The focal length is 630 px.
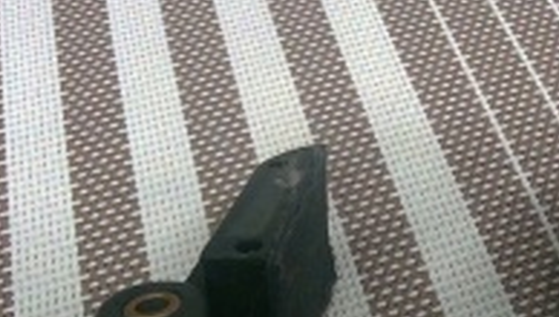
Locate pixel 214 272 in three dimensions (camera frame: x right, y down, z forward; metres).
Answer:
(-0.007, 0.012, 0.069)

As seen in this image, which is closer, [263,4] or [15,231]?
[15,231]

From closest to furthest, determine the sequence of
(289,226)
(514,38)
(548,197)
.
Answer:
(289,226) < (548,197) < (514,38)

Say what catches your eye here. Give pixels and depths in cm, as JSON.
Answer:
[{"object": "placemat", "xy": [401, 7], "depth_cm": 13.7}]

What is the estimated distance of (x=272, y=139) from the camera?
0.12m

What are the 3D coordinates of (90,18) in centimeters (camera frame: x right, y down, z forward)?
(-4.0, -3.0, 14.8)

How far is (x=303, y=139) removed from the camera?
4.83 inches

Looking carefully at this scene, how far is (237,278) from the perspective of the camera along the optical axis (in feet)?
0.23

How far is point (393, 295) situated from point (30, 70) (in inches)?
3.53

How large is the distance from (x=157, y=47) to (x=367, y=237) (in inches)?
2.49

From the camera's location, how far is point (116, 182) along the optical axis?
0.407ft

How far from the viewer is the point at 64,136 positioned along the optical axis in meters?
0.13

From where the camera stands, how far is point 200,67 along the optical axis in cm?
13.6

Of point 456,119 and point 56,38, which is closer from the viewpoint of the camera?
point 456,119

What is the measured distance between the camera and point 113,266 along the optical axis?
0.377ft

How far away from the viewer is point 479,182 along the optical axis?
0.366 feet

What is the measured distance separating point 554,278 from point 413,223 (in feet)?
0.09
